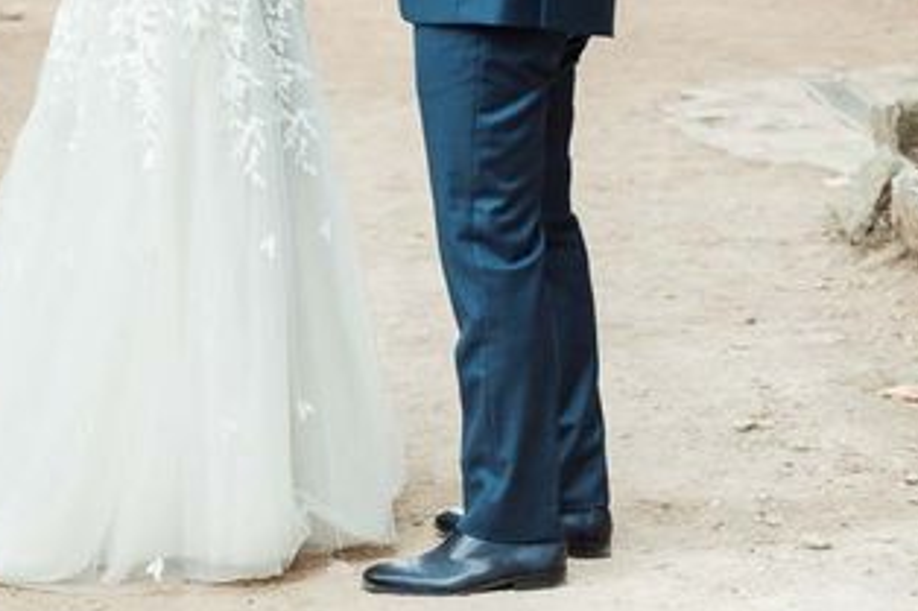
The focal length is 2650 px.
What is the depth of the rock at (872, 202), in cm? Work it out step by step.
Endpoints: (882, 150), (849, 242)
Real size ~ 24.8 cm
Size in the image = sqrt((882 - 849)**2 + (242 - 150)**2) = 98 px
Depth = focal length * real size / size in the image = 2650 * 24.8 / 98 = 670.6 cm
